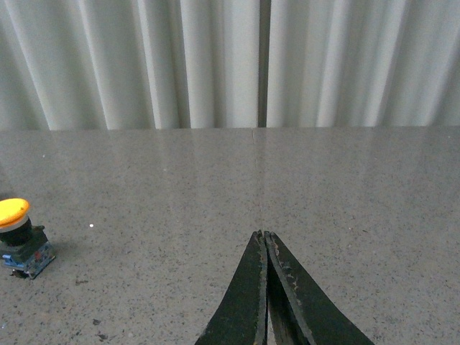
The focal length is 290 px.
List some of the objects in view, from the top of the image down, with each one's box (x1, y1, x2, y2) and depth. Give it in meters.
white curtain: [0, 0, 460, 129], 0.622 m
yellow and black button: [0, 198, 32, 246], 0.261 m

